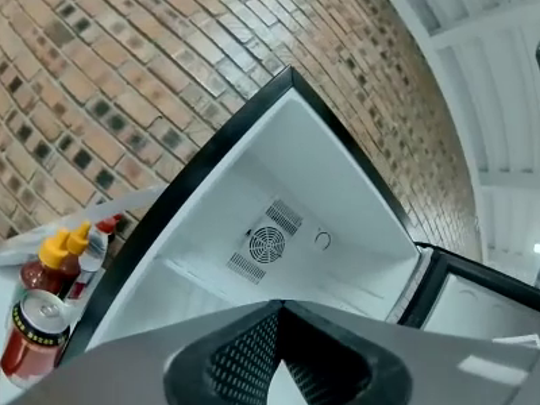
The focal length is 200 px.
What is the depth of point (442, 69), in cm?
102.3
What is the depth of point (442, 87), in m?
1.018
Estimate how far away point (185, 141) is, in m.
0.476
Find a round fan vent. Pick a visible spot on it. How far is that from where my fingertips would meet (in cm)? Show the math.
Where the fingertips would meet: at (291, 298), depth ≈ 11.0 cm
Round fan vent: at (267, 240), depth ≈ 43.2 cm
Forward = object depth − fingertip depth = 43.2 − 11.0 = 32.2 cm
Right of the fingertips ≈ -2.9 cm
Down from the fingertips ≈ 2.4 cm
Distance = √(forward² + right² + down²) = √(32.2² + (-2.9)² + 2.4²) = 32.4 cm
